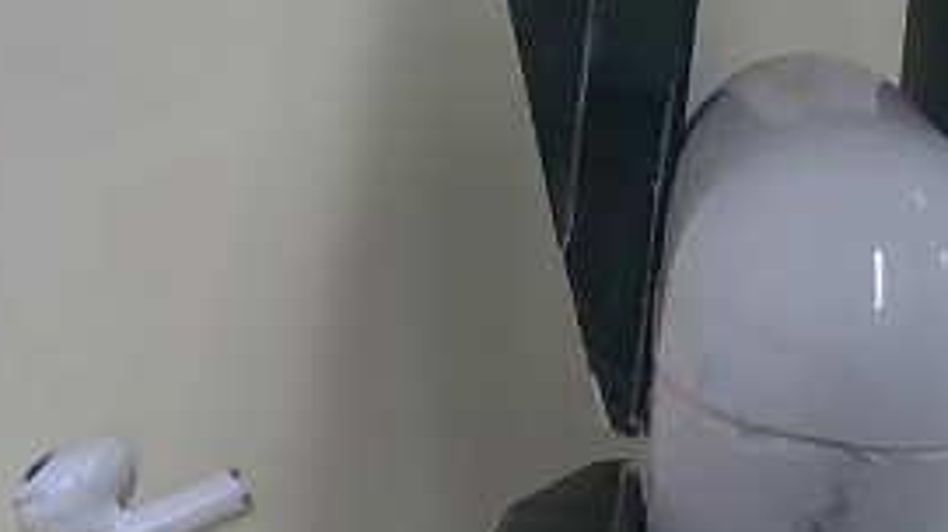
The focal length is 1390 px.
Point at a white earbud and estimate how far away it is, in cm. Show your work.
Position in the image: (71, 502)
Endpoints: (15, 498), (250, 498)
Span in the image = 250 - 15 = 235 px
Physical span ≈ 3.2 cm
Depth = focal length · physical span / span in the image = 1390 · 3.2 / 235 = 18.9 cm
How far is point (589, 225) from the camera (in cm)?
9.9
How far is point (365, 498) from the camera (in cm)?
20.0
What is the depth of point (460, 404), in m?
0.21
